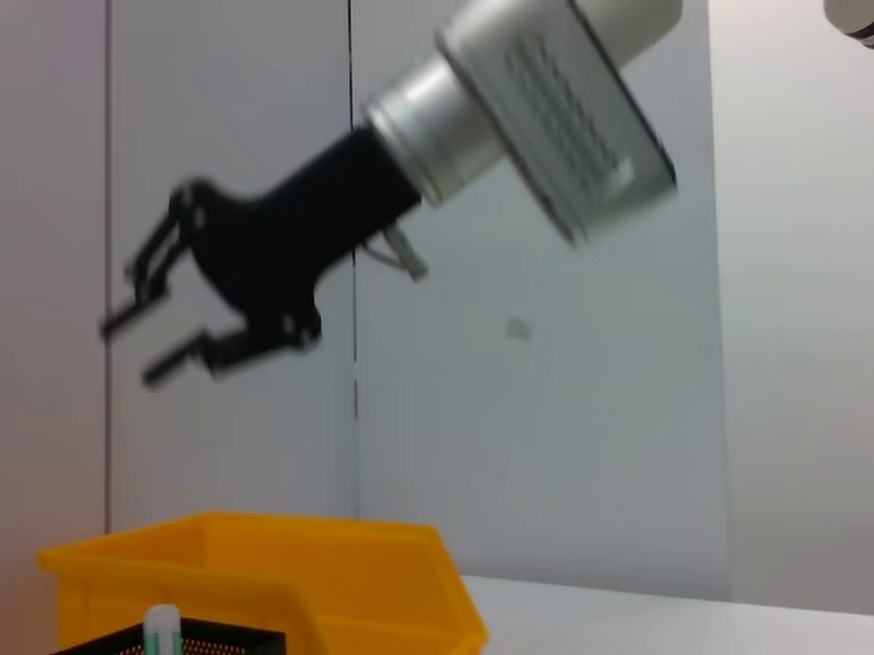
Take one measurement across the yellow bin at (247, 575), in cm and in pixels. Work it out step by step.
True size: about 23.2 cm
Opposite edges: (55, 577), (468, 590)
Size in the image = sqrt((468 - 55)^2 + (590 - 577)^2) = 413 px
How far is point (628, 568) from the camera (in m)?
0.827
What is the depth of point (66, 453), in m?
0.548
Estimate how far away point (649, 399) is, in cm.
82.6
